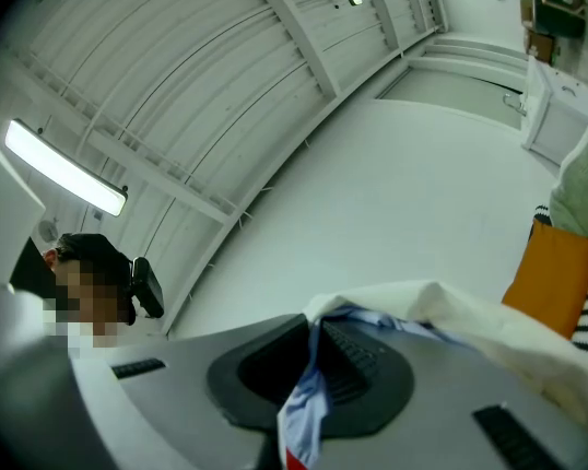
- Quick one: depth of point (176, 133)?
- 968 mm
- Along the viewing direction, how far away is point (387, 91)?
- 1379 mm
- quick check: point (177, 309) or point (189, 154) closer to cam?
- point (189, 154)
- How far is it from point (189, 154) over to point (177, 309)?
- 1553 mm
